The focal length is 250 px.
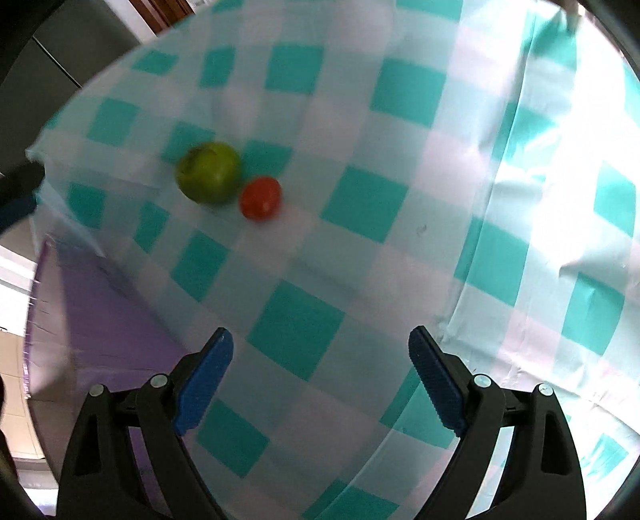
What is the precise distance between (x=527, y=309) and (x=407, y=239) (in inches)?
4.42

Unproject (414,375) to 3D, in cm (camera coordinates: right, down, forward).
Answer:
(6.2, 7.5, 14.5)

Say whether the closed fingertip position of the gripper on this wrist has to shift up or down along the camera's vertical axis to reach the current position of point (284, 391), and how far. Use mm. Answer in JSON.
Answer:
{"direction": "down", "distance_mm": 57}

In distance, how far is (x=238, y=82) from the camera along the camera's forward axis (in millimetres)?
209

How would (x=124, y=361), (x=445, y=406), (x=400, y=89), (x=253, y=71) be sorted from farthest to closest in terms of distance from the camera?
(x=253, y=71) > (x=400, y=89) > (x=124, y=361) > (x=445, y=406)

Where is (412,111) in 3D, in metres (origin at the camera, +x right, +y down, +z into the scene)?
(0.077, -0.129, 0.170)

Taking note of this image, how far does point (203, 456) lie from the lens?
15.5 cm

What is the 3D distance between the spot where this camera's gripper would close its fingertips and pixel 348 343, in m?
0.042

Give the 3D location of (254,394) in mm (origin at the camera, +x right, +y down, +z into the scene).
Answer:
(-52, 100, 166)

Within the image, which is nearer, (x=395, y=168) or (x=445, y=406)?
(x=445, y=406)

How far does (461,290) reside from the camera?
15.4 centimetres

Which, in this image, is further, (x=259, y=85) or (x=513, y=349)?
(x=259, y=85)

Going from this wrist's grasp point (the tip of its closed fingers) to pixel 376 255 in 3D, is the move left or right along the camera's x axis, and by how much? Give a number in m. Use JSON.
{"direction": "right", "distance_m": 0.039}

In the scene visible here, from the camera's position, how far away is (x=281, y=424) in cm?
15.4

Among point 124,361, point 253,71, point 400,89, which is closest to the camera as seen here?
point 124,361

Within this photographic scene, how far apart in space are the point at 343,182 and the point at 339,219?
3.5cm

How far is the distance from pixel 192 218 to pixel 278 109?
144mm

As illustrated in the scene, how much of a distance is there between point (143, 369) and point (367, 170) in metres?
0.231

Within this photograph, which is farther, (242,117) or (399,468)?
(242,117)

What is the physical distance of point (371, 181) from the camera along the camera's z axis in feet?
0.642

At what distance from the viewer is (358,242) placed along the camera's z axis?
18.3 centimetres

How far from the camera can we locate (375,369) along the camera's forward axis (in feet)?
0.503

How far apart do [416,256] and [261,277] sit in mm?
120

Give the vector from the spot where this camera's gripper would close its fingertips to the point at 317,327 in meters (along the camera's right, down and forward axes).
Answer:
(-0.004, 0.009, 0.042)

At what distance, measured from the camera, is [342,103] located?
189mm

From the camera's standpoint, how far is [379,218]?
18.5 cm

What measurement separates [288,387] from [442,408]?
0.120 meters
